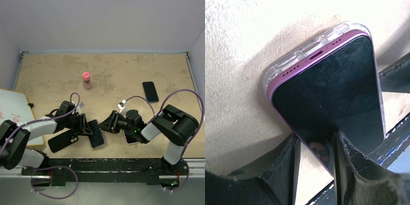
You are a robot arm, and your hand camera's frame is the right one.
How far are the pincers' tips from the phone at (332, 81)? 5.1 cm
